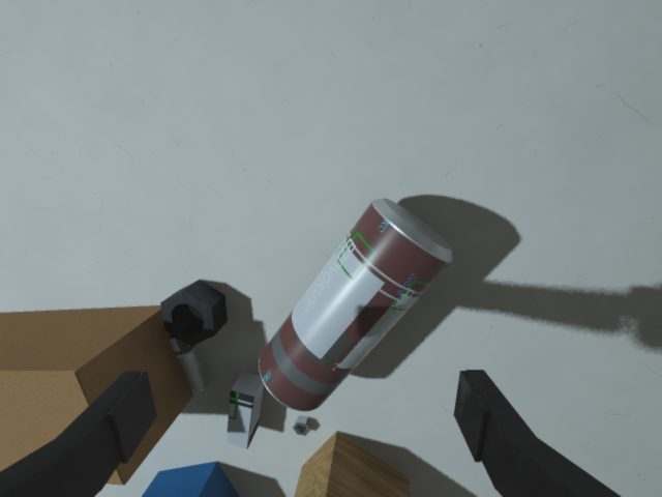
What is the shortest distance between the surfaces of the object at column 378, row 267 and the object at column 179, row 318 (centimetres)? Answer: 3.8
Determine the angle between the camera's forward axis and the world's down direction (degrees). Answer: 20
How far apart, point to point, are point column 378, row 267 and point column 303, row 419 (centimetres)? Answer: 17.1
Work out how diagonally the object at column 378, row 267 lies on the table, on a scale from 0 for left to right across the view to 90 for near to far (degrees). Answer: 56
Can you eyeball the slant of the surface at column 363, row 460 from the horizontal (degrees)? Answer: 90
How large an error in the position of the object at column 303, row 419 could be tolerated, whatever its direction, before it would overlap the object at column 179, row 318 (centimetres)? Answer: 9.9
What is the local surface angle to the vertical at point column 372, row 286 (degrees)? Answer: 83
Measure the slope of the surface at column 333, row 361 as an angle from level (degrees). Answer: 16
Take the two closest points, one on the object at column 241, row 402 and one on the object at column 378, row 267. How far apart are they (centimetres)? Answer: 3.8
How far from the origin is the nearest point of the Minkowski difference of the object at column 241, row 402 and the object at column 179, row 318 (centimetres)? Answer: 4.3
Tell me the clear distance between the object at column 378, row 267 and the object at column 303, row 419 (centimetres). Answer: 5.2
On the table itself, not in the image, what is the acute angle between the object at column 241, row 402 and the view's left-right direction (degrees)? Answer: 80
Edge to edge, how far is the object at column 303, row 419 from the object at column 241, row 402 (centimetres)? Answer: 3.0
